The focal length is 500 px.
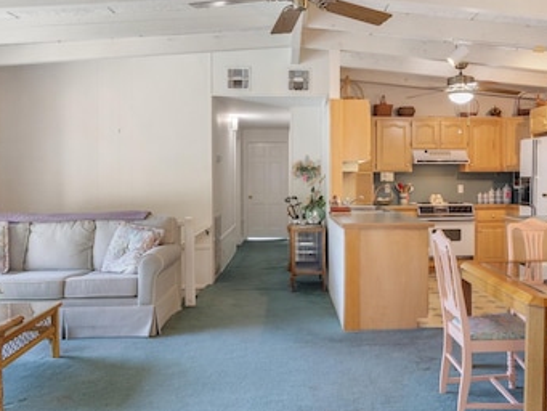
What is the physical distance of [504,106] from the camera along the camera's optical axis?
7329mm

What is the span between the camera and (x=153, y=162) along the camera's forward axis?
6019mm

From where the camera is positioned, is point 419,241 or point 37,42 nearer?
point 419,241

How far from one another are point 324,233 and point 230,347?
223 centimetres

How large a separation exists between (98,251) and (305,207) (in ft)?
7.64

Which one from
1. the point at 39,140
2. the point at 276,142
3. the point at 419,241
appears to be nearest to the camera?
the point at 419,241

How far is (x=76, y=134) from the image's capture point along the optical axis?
6.10 metres

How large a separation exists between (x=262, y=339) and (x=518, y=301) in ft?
7.24

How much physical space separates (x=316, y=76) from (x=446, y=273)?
366 centimetres

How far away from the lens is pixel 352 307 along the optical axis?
419cm

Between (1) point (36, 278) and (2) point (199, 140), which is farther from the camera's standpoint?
(2) point (199, 140)

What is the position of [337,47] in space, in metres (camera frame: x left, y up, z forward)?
(-0.74, 1.78, 5.47)

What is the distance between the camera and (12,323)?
8.82ft

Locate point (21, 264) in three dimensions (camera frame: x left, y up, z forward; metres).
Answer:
(2.31, -0.53, 4.92)

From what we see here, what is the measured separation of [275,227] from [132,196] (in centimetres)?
443

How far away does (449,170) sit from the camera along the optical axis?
24.1 feet

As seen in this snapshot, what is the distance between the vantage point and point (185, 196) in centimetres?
602

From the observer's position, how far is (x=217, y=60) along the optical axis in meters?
5.88

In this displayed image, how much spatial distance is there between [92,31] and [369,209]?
11.5 ft

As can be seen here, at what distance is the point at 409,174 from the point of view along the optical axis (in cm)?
737

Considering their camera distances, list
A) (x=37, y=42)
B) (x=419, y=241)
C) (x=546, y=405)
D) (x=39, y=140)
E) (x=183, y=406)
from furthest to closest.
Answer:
(x=39, y=140)
(x=37, y=42)
(x=419, y=241)
(x=183, y=406)
(x=546, y=405)

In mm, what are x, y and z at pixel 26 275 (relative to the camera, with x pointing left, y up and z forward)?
(2095, -590, 4537)

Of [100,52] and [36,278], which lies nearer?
[36,278]
